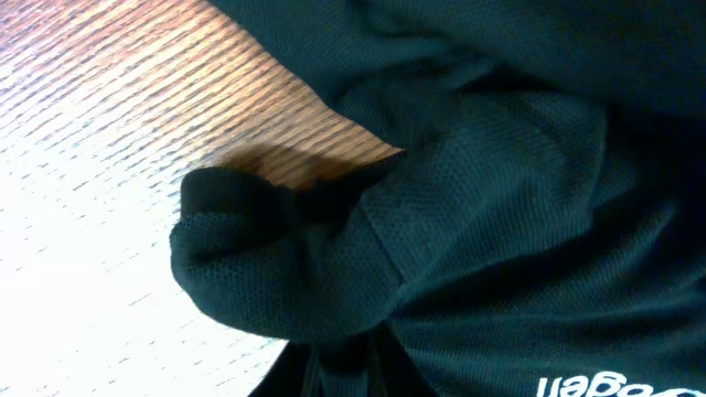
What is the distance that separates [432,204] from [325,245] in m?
0.025

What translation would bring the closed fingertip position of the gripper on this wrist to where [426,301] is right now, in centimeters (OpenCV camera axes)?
(2.1, -0.6, 0.3)

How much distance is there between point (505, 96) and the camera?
0.087 m

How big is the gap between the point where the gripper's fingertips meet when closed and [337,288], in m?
0.024

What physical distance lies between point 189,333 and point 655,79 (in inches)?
5.30

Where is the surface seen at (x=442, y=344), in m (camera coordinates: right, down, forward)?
(0.026, 0.041, 0.100)

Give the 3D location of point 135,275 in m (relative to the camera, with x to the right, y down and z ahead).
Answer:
(-0.057, 0.021, 0.094)

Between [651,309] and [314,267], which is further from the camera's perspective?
[651,309]

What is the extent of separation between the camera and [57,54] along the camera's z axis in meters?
0.083

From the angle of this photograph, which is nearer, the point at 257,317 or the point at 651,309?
the point at 257,317

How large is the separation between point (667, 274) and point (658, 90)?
4.9 cm

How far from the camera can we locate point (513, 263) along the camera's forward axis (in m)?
0.096

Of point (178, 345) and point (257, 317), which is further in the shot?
point (178, 345)

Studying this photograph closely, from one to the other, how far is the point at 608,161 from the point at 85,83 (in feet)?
0.432

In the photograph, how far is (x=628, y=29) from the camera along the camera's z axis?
81mm

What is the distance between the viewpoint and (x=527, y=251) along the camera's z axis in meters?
0.092

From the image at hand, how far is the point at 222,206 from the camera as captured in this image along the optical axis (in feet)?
0.271

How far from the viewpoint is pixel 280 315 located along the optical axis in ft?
0.251

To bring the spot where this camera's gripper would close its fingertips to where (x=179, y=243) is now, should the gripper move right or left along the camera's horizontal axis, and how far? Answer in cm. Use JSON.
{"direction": "left", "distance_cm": 3.8}

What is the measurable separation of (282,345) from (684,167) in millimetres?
119

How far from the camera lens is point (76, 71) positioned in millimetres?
83

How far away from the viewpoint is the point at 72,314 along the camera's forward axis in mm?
95

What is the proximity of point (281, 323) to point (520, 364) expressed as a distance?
7.2 centimetres

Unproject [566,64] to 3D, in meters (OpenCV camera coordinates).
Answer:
(0.052, -0.032, 0.084)
